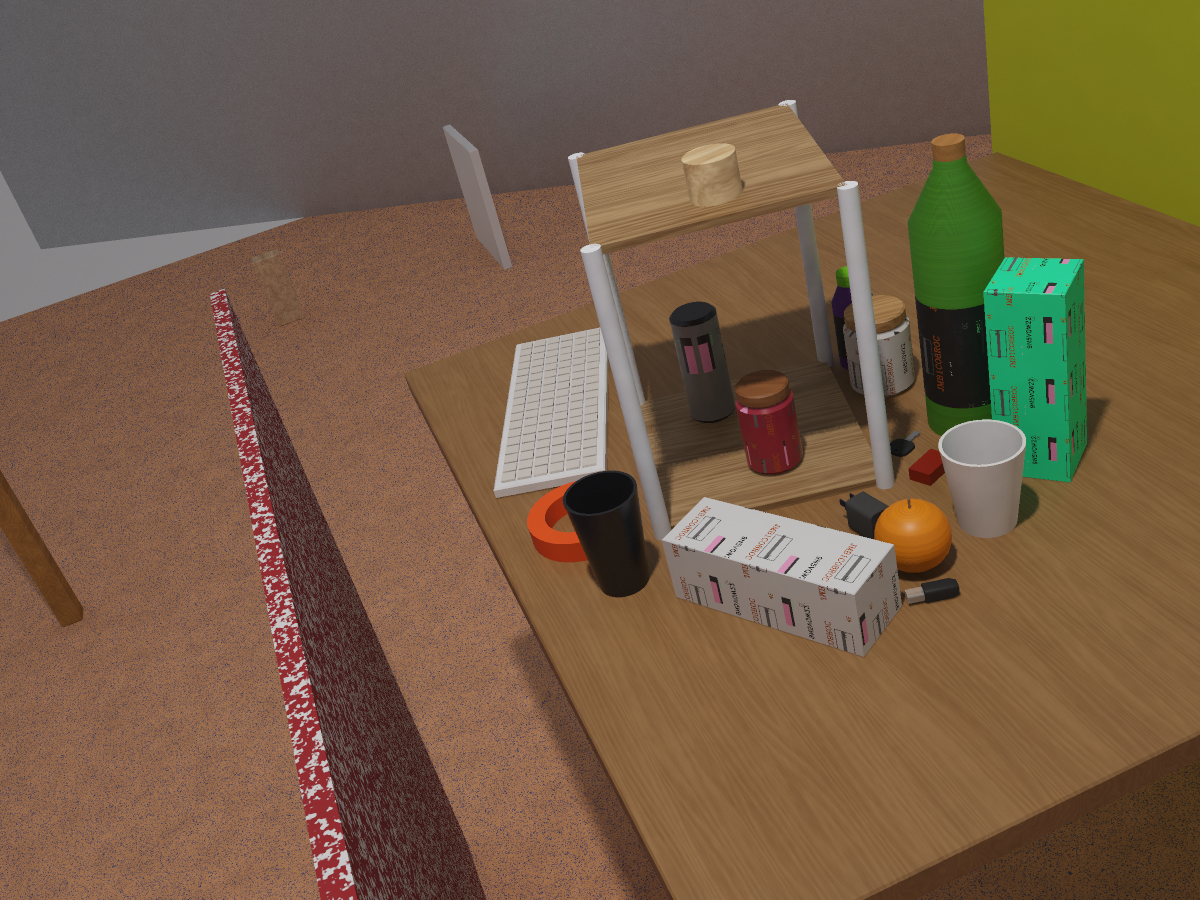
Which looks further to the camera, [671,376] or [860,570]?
[671,376]

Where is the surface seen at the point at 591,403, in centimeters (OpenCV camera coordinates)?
(-1.0, -5.7, 146.0)

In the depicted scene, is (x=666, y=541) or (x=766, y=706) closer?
(x=766, y=706)

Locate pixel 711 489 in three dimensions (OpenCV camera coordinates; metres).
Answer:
(0.118, 0.042, 1.263)

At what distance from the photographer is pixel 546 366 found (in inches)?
61.83

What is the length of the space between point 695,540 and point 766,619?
95 millimetres

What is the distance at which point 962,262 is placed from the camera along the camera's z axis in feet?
3.73

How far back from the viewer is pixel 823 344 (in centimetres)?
141.7

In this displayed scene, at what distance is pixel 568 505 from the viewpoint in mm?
1133

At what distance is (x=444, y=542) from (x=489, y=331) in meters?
1.16

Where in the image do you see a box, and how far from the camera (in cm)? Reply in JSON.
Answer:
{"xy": [785, 574], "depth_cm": 102.2}

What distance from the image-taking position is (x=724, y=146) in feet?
3.56

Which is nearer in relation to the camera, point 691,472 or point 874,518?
point 874,518

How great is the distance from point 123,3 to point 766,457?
482.3 centimetres

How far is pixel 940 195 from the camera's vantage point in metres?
1.12

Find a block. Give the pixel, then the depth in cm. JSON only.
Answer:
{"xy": [927, 468], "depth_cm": 119.7}

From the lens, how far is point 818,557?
103.0 cm

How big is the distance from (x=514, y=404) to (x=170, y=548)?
207.8 cm

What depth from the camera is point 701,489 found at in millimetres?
1267
